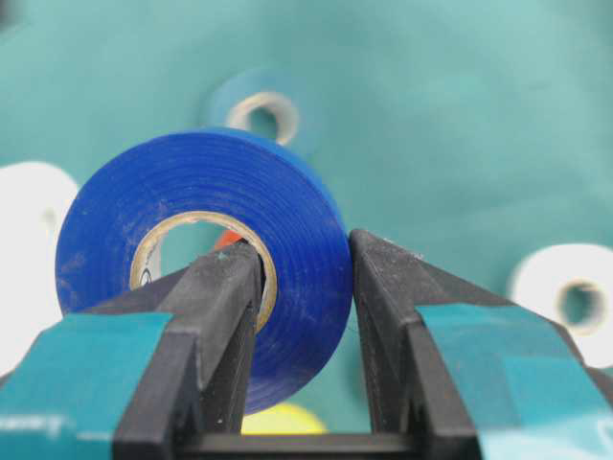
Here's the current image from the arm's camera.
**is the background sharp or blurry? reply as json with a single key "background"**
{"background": "blurry"}

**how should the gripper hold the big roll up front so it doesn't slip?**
keep a steady, even grip on the roll's side and don't squeeze hard enough to bend it.

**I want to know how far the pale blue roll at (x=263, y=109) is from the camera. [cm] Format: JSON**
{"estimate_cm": 40.7}

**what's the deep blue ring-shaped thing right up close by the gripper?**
a roll of tape

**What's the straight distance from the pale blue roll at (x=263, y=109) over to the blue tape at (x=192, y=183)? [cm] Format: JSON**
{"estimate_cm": 27.5}

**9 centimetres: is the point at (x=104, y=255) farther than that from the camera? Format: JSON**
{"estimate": true}

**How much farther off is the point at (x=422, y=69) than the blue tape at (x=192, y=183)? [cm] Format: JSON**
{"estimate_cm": 27.2}

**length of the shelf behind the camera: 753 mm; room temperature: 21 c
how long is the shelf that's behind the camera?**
the shelf is 753 mm long.

